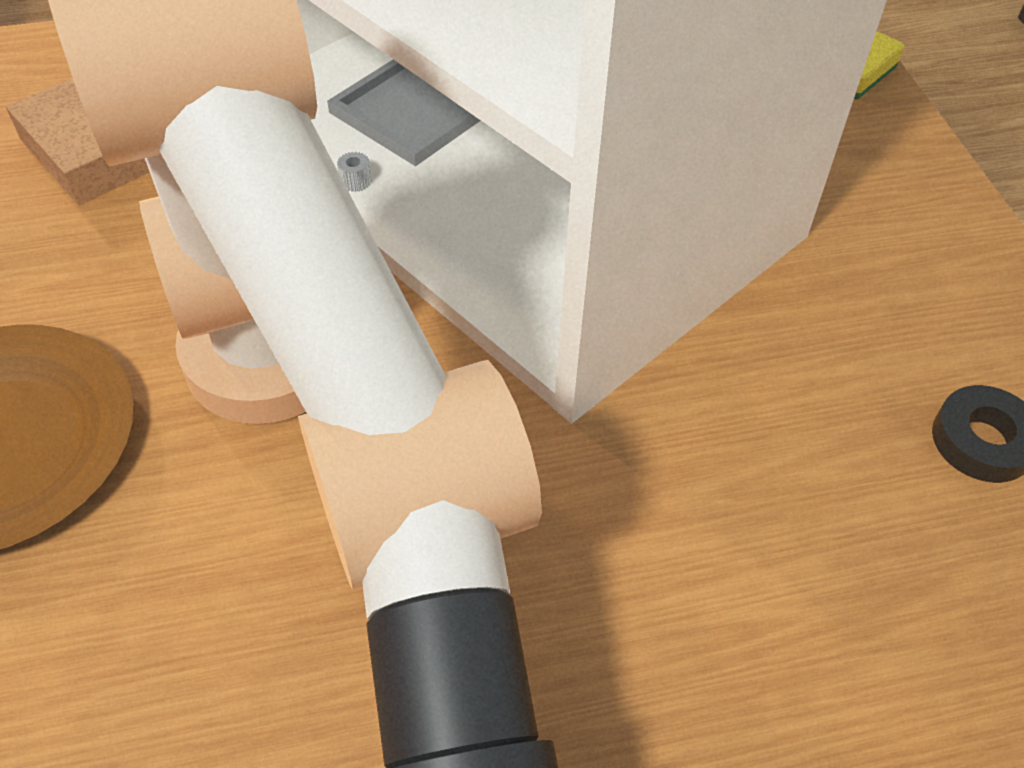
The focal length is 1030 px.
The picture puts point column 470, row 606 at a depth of 46.7 cm.
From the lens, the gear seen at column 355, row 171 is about 82.8 cm away.
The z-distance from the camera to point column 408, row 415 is 48.8 cm.
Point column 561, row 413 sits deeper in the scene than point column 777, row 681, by 11.5 cm.
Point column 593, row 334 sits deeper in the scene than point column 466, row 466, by 17.7 cm.
